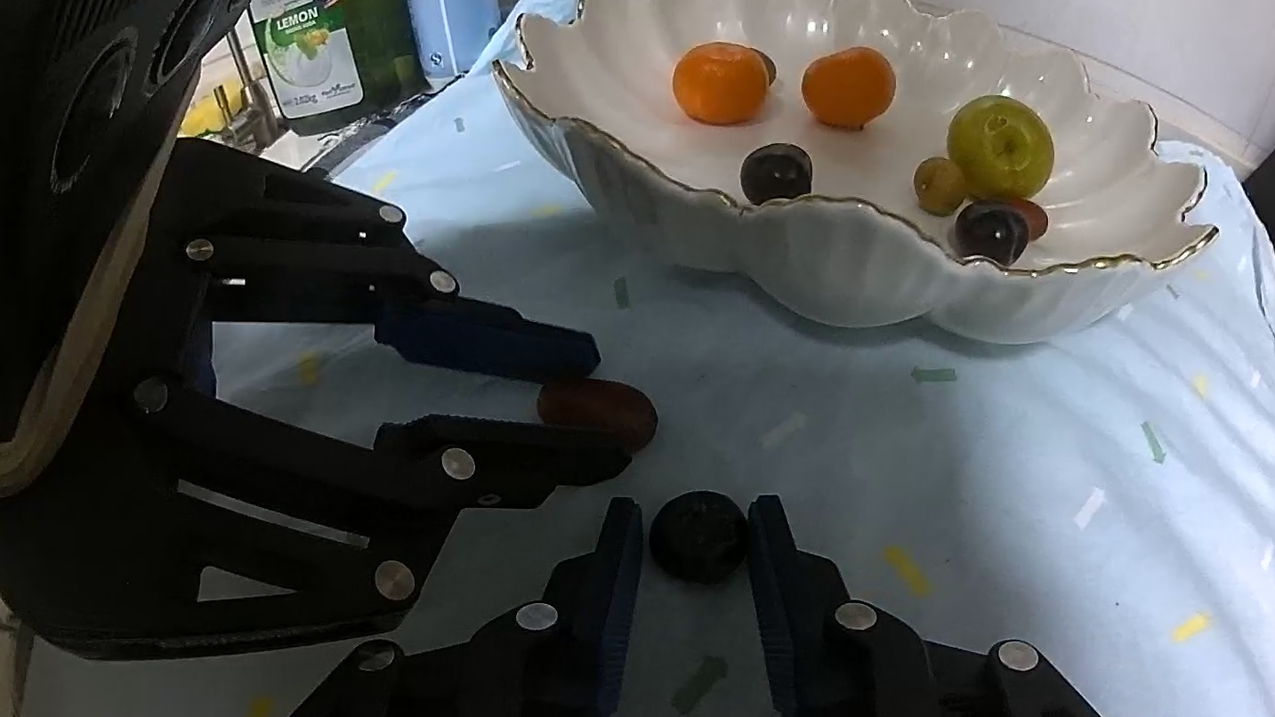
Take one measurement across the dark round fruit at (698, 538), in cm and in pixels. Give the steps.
Physical size ≈ 2.2 cm
Edge pixels: (692, 584), (705, 490)
Size in the image = √((705 − 692)² + (584 − 490)²) = 95 px
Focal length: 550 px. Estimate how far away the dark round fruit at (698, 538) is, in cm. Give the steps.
Depth = focal length × physical size ÷ size in the image = 550 × 2.2 ÷ 95 = 12.7 cm
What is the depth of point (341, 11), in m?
0.23
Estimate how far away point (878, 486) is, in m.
0.14
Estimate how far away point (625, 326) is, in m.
0.17
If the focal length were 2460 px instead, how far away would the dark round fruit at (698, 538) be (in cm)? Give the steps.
Depth = focal length × physical size ÷ size in the image = 2460 × 2.2 ÷ 95 = 57.0 cm
